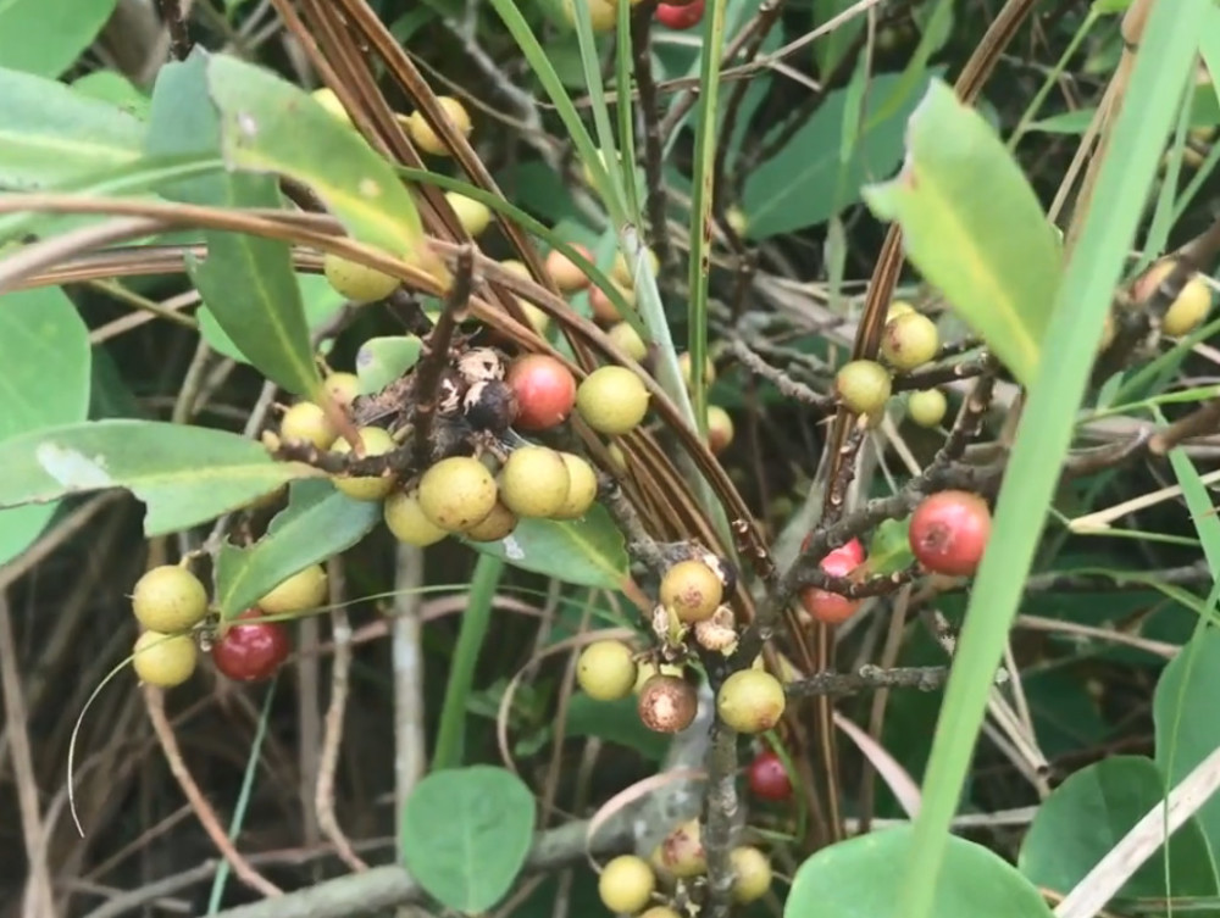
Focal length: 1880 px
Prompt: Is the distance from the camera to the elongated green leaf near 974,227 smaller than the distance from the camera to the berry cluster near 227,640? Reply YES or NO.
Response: YES

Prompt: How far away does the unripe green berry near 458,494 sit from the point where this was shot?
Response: 16.7 centimetres

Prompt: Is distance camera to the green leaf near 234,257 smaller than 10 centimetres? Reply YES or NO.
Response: NO

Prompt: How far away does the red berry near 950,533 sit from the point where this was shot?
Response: 17.5 centimetres

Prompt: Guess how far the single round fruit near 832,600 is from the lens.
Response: 20.2 centimetres

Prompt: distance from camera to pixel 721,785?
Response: 21.6 centimetres

